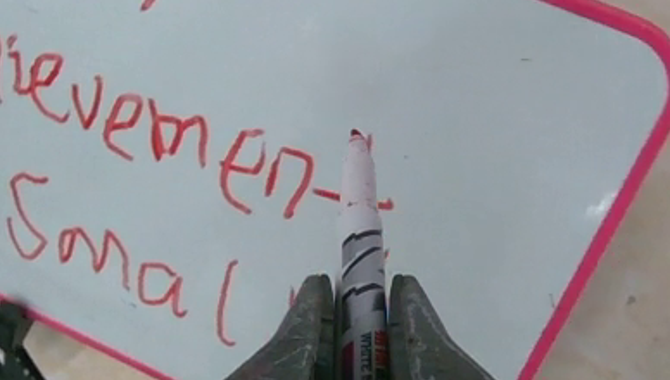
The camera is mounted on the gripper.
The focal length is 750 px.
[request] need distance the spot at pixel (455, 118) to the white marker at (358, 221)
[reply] 13.4 cm
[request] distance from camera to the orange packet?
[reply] I don't see the orange packet anywhere in the frame.
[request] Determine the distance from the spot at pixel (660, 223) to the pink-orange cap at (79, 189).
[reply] I don't see a pink-orange cap.
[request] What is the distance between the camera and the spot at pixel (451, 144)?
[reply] 28.5 cm
